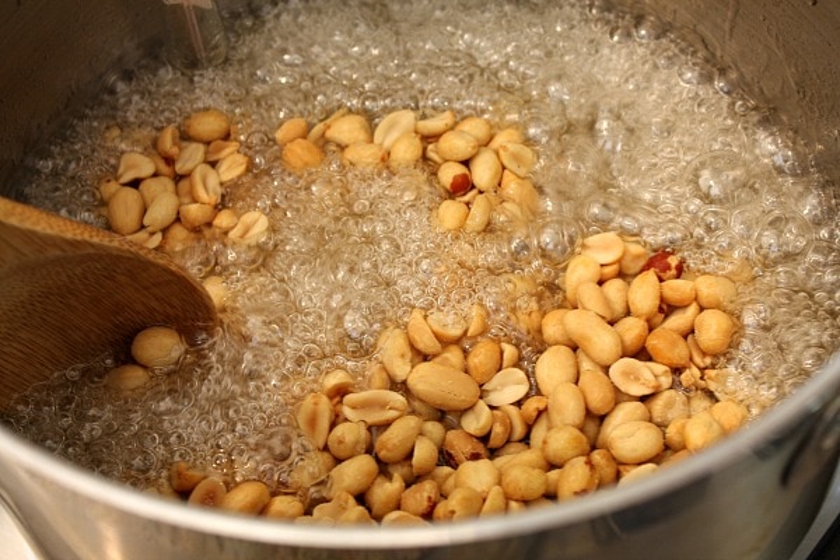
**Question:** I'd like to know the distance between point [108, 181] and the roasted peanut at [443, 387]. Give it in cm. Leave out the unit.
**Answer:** 11.1

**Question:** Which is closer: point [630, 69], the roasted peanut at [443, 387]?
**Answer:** roasted peanut at [443, 387]

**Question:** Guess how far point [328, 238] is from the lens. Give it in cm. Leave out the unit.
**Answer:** 39.1

